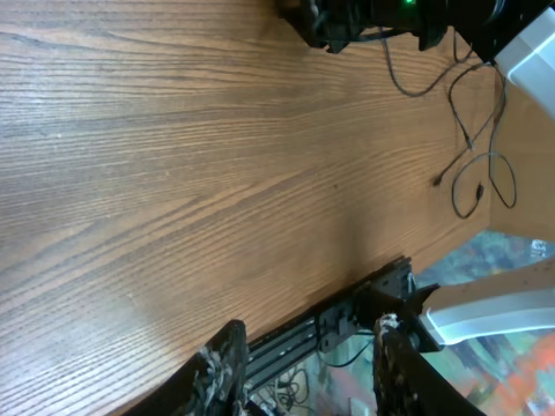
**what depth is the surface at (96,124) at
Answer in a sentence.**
The distance between the camera and the surface at (96,124) comes out to 13.9in.

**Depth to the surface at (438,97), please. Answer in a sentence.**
The photo places the surface at (438,97) at a depth of 27.4in.

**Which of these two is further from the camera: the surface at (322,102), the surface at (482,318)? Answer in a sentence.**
Between the surface at (322,102) and the surface at (482,318), the more distant from the lens is the surface at (322,102).

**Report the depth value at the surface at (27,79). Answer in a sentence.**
Seen from the camera, the surface at (27,79) lies at a depth of 12.5in.

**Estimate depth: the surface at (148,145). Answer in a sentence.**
The surface at (148,145) lies at roughly 15.0in from the camera.

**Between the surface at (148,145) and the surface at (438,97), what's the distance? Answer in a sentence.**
The estimated distance from the surface at (438,97) to the surface at (148,145) is 22.0in.

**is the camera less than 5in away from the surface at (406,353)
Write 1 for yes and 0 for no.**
1

